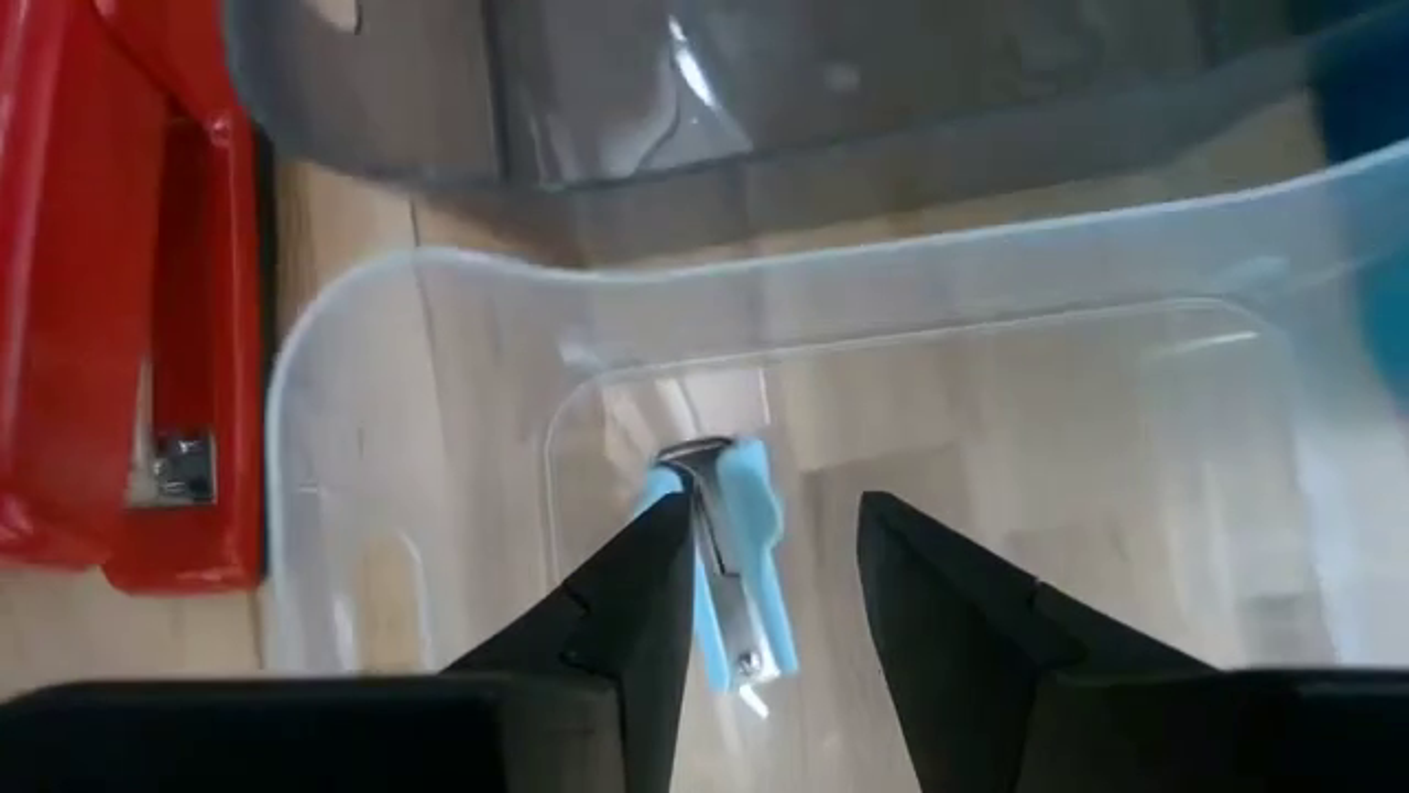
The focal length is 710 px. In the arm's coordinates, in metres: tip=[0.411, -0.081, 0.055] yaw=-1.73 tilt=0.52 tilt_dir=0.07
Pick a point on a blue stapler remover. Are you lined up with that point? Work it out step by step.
Blue stapler remover: at (712, 470)
Going straight down, the gripper lands at: (795, 511)
Offset right in the image ≈ -0.016 m
Offset up in the image ≈ 0.009 m
Image right, in the arm's axes = (cos(yaw), sin(yaw)) = (cos(-1.73), sin(-1.73)) = (-0.159, -0.987)
Image up, in the arm's axes = (-sin(yaw), cos(yaw)) = (0.987, -0.159)
Move = offset right × image right + offset up × image up = -0.016 × (-0.159, -0.987) + 0.009 × (0.987, -0.159) = (0.011, 0.014) m
Goal = tip + move = (0.411, -0.081) + (0.011, 0.014) = (0.422, -0.067) m
Distance to move = √(0.011² + 0.014²) = 0.018 m
Lined up (within 0.02 m)? 0.018 < 0.02, so yes
